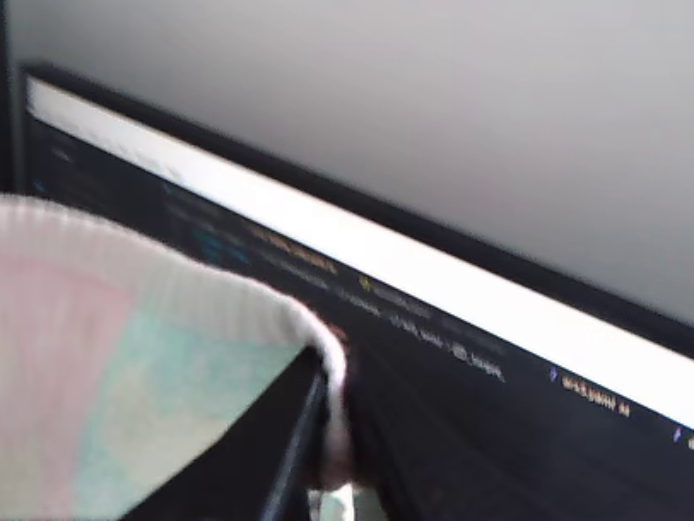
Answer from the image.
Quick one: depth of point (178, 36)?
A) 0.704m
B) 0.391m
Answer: B
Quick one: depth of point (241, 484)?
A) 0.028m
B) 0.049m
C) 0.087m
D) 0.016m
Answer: C
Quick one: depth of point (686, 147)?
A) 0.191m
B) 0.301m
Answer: B
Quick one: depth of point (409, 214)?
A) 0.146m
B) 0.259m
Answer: B
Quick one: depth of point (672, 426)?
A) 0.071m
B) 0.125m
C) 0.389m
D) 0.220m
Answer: D
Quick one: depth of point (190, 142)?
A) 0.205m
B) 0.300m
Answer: B
